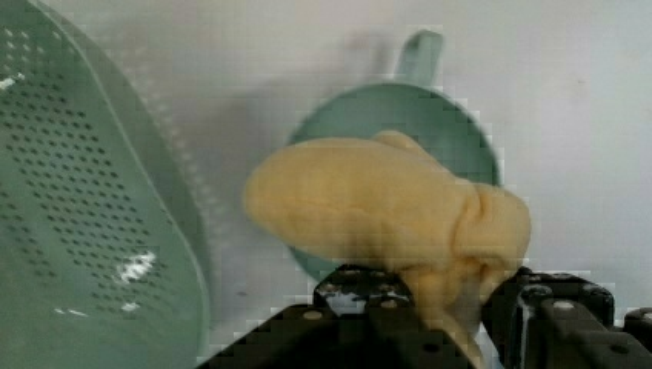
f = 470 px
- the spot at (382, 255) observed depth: 0.133 metres
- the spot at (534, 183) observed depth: 0.306 metres
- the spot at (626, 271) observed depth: 0.305 metres
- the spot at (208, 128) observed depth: 0.310 metres
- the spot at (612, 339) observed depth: 0.091 metres
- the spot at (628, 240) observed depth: 0.305 metres
